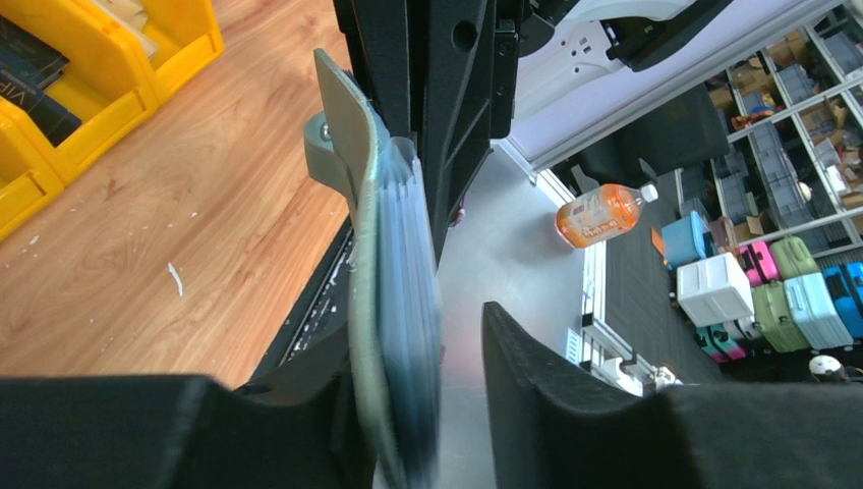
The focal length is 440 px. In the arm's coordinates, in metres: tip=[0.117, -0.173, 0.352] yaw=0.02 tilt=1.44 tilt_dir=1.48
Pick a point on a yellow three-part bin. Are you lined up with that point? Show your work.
Yellow three-part bin: at (115, 84)
Spot straight below the gripper: (185, 417)
Offset right in the picture ≈ -0.150 m
Offset up in the picture ≈ 0.272 m
Picture right, in the arm's axes = (cos(yaw), sin(yaw)) = (cos(0.02), sin(0.02)) = (1.000, 0.020)
Picture up, in the arm's axes = (-sin(yaw), cos(yaw)) = (-0.020, 1.000)
Move = offset right * picture right + offset up * picture up = -0.150 * (1.000, 0.020) + 0.272 * (-0.020, 1.000) = (-0.155, 0.269) m
New position = tip + move = (0.117, -0.173) + (-0.155, 0.269) = (-0.038, 0.096) m
Distance to move = sqrt((-0.155)^2 + 0.269^2) = 0.310 m
Lined up (within 0.02 m)? 0.310 >= 0.02, so no
